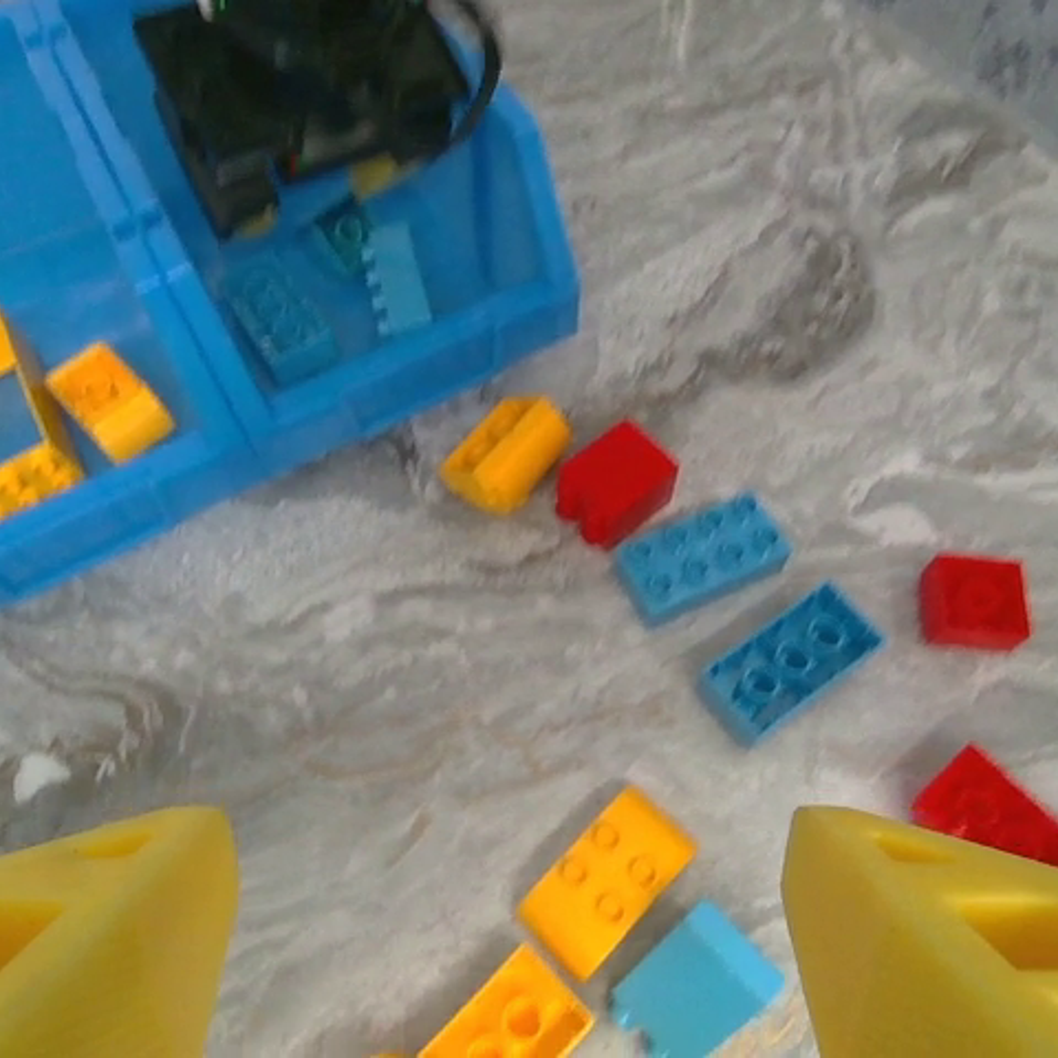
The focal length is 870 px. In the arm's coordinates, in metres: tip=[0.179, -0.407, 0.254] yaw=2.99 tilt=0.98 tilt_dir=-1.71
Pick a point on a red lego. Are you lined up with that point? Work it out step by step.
Red lego: pixel (620, 479)
Spot straight below the gripper: (519, 978)
Gap right in the image ≈ 0.043 m
Gap up in the image ≈ 0.177 m
Image right, in the arm's axes = (cos(yaw), sin(yaw)) = (cos(2.99), sin(2.99)) = (-0.989, 0.151)
Image up, in the arm's axes = (-sin(yaw), cos(yaw)) = (-0.151, -0.989)
Move = gap right × image right + gap up × image up = 0.043 × (-0.989, 0.151) + 0.177 × (-0.151, -0.989) = (-0.069, -0.169) m
Goal = tip + move = (0.179, -0.407) + (-0.069, -0.169) = (0.110, -0.576) m
Length of the move = √((-0.069)² + (-0.169)²) = 0.183 m
Lined up (within 0.02 m)? 0.183 ≥ 0.02, so no
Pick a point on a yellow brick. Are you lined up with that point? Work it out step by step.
Yellow brick: pixel (596, 893)
Spot straight below the gripper: (519, 978)
Gap right in the image ≈ 0.025 m
Gap up in the image ≈ 0.025 m
Image right, in the arm's axes = (cos(yaw), sin(yaw)) = (cos(2.99), sin(2.99)) = (-0.989, 0.151)
Image up, in the arm's axes = (-sin(yaw), cos(yaw)) = (-0.151, -0.989)
Move = gap right × image right + gap up × image up = 0.025 × (-0.989, 0.151) + 0.025 × (-0.151, -0.989) = (-0.029, -0.021) m
Goal = tip + move = (0.179, -0.407) + (-0.029, -0.021) = (0.150, -0.428) m
Length of the move = √((-0.029)² + (-0.021)²) = 0.036 m
Lined up (within 0.02 m)? 0.036 ≥ 0.02, so no
